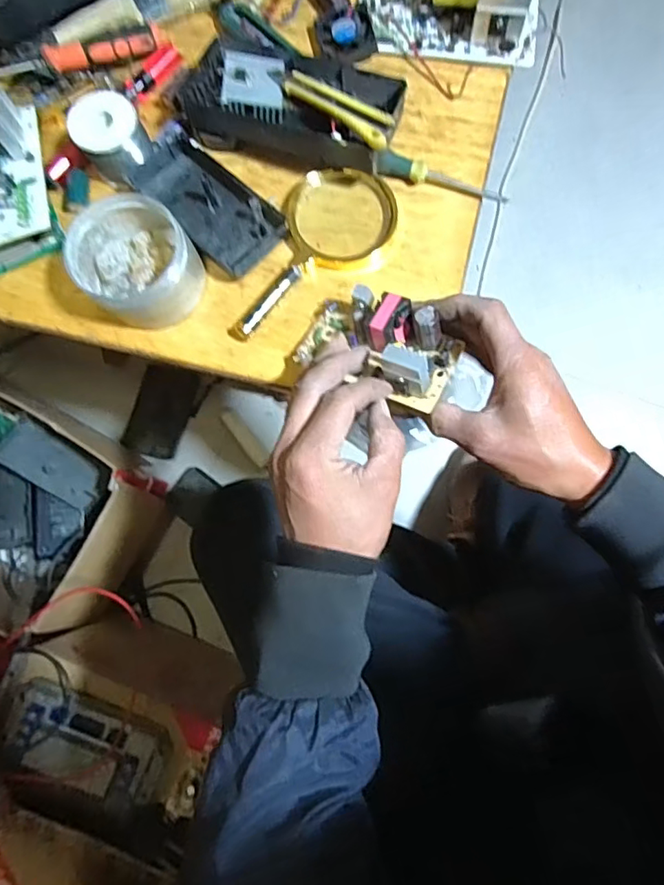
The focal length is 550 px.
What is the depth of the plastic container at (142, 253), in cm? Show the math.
Endpoints: (63, 265), (204, 265)
Actual size ≈ 10.8 cm
Apparent size = 204 - 63 = 141 px
Distance from the camera = focal length × actual size / apparent size = 550 × 10.8 / 141 = 42.1 cm
